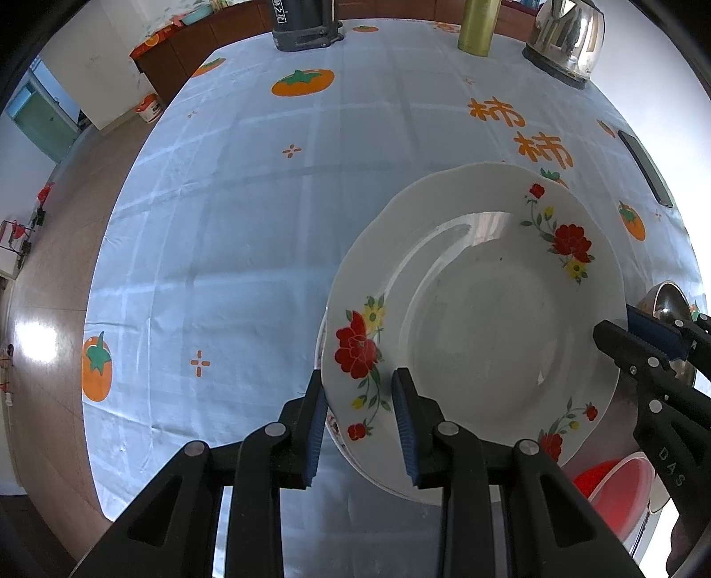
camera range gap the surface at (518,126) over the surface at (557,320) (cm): 11
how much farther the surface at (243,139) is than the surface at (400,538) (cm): 10
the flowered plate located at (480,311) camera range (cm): 13
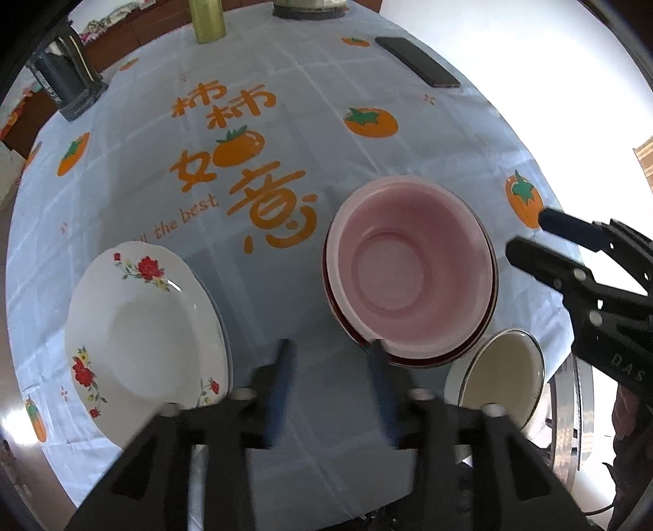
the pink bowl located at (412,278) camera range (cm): 19
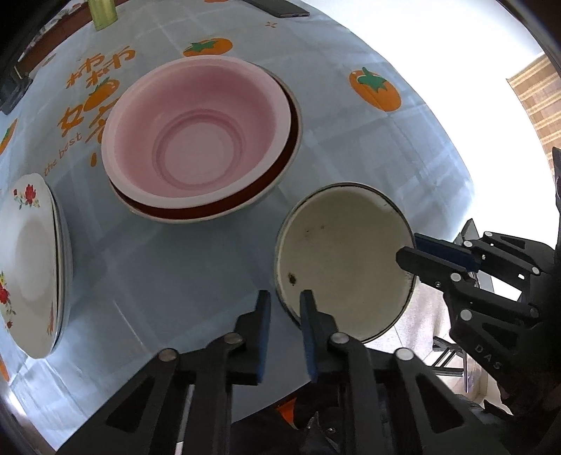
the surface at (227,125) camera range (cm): 15
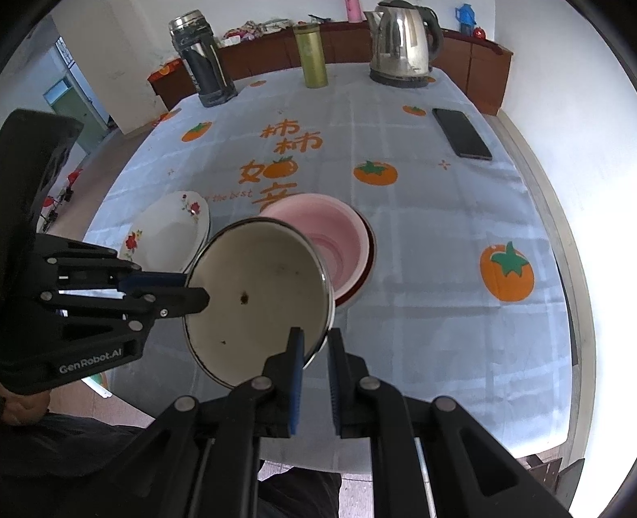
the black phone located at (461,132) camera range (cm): 36
